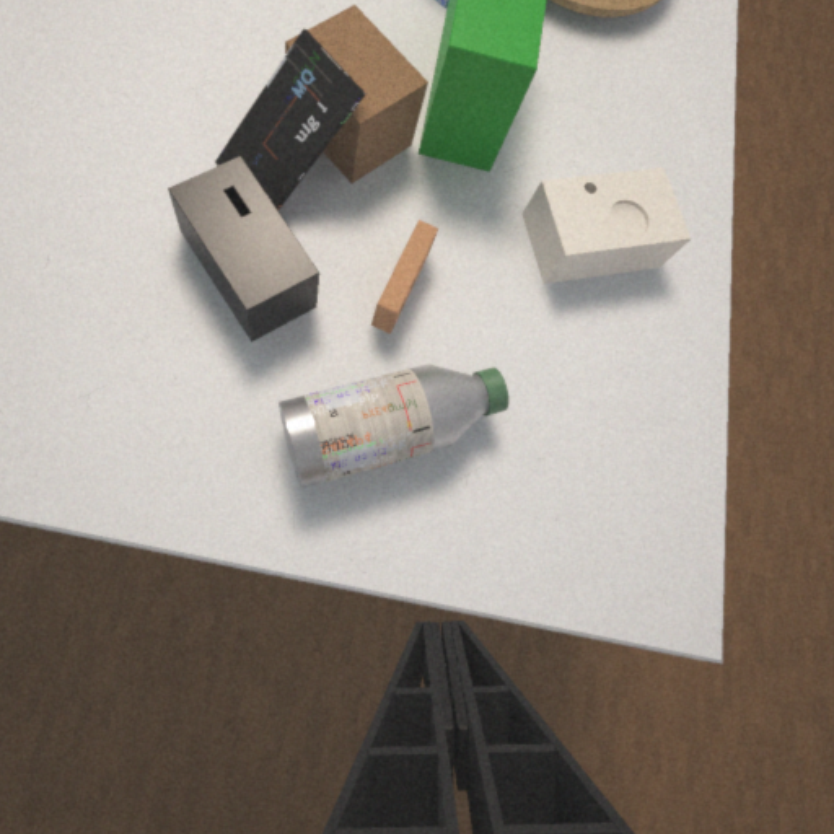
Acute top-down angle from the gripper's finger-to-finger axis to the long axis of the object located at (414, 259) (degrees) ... 65
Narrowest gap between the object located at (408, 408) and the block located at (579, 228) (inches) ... 3.8
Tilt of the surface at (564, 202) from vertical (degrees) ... 90
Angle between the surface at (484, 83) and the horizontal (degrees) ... 90
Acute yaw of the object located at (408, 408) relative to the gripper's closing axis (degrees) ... 16
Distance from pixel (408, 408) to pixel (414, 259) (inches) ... 4.4
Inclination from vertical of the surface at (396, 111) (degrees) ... 1
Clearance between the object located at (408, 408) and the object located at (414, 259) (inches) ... 1.5
